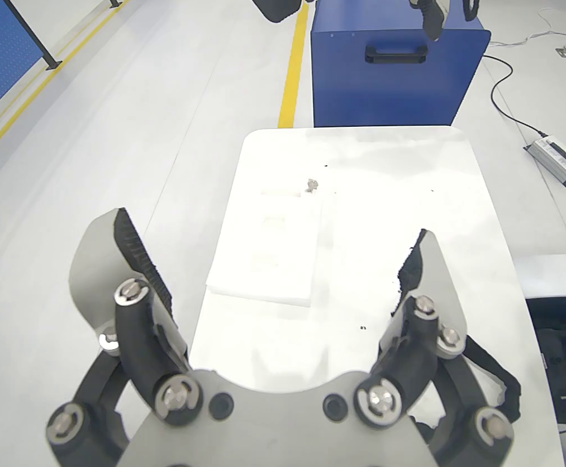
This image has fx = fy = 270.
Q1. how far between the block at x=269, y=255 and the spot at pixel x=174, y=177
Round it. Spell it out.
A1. one hundred twenty-four centimetres

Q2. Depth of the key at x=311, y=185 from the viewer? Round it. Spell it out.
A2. sixty-one centimetres

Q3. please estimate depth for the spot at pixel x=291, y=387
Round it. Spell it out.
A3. forty-five centimetres

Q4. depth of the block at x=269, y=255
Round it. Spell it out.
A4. fifty-four centimetres

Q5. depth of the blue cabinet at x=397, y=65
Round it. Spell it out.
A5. sixty-three centimetres

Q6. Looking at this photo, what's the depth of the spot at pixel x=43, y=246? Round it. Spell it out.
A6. one hundred forty-two centimetres

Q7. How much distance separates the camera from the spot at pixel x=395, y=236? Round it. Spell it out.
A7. fifty-six centimetres

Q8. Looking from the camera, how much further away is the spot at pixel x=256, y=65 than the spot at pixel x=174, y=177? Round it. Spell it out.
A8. forty-eight centimetres

